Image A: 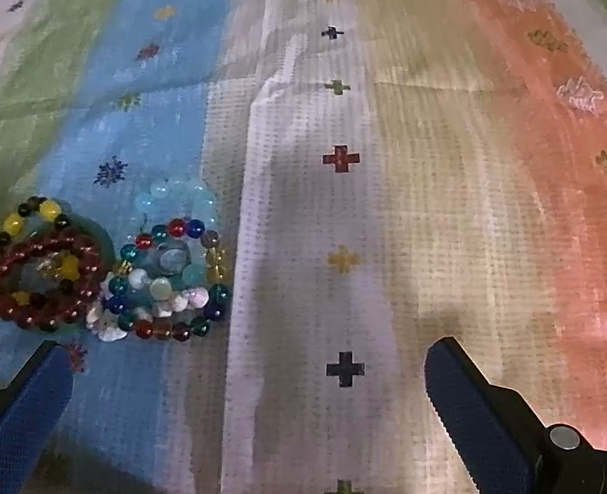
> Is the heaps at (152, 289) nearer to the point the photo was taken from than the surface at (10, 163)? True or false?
true
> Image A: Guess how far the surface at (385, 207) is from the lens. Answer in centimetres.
Estimated at 23.1 centimetres.
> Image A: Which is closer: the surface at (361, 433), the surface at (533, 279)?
The surface at (361, 433) is nearer.
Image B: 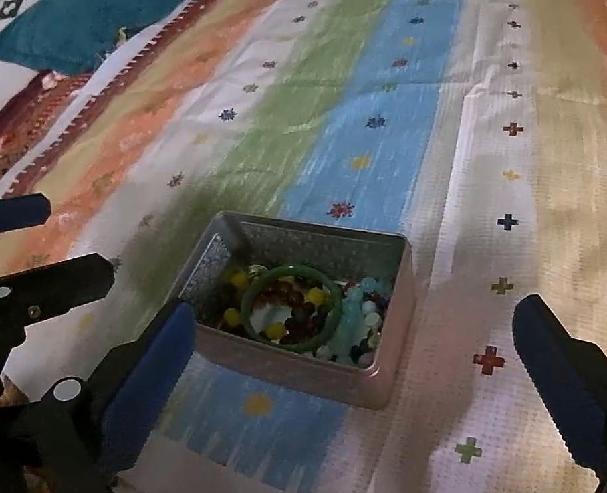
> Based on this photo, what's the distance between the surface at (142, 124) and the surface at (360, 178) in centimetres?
Just about 33.3 centimetres.
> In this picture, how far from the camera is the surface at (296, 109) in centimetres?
That's 45.2 centimetres.
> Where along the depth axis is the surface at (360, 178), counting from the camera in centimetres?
About 36.6 centimetres.
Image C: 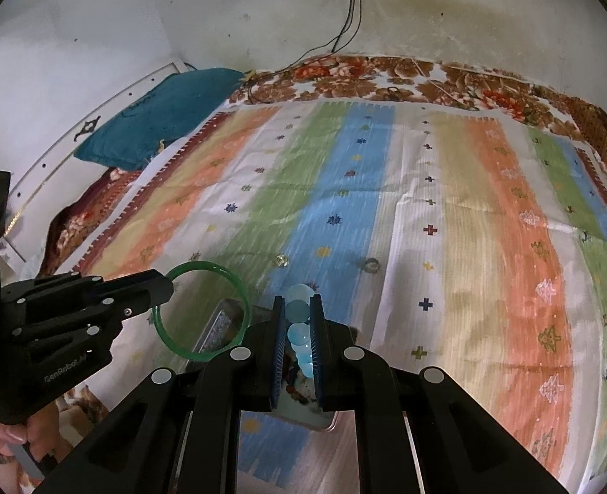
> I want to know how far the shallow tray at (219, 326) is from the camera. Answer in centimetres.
Around 24.3 centimetres.
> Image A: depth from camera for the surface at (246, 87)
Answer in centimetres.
Roughly 27.4 centimetres from the viewpoint.
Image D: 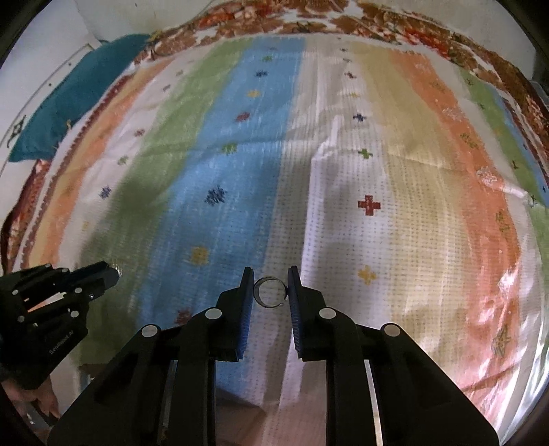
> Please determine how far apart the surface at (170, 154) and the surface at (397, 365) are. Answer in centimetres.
About 28.5 centimetres apart.
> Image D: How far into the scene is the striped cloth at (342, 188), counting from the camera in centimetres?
Around 17.7 centimetres.
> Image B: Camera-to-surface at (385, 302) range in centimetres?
It's about 28.8 centimetres away.
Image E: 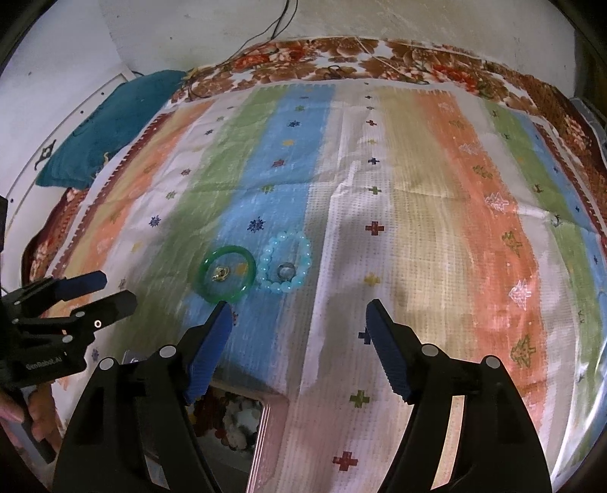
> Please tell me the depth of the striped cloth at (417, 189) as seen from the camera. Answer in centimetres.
26.4 centimetres from the camera.
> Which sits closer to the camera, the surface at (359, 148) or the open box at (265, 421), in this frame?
It looks like the open box at (265, 421) is nearer.
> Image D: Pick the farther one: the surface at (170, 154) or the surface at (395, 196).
The surface at (170, 154) is further.
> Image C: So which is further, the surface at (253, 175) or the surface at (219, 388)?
It's the surface at (253, 175).
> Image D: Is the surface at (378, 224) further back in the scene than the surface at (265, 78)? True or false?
false
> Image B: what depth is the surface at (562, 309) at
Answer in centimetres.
23.8 centimetres from the camera.
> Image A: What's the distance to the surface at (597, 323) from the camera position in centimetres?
Close to 20.1 centimetres.
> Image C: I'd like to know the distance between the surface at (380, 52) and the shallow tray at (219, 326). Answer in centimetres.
Close to 99.0 centimetres.
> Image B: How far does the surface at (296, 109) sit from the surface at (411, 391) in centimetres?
About 33.3 centimetres, straight-line.
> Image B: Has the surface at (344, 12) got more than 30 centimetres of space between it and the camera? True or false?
true
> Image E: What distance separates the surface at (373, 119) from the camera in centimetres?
The surface at (373, 119) sits about 36.2 centimetres away.
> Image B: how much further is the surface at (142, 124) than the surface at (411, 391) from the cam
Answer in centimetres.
Looks like 27.8 centimetres.
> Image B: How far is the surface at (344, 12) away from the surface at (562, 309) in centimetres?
Just about 54.1 centimetres.
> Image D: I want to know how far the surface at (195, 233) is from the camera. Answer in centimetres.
The depth is 18.5 centimetres.
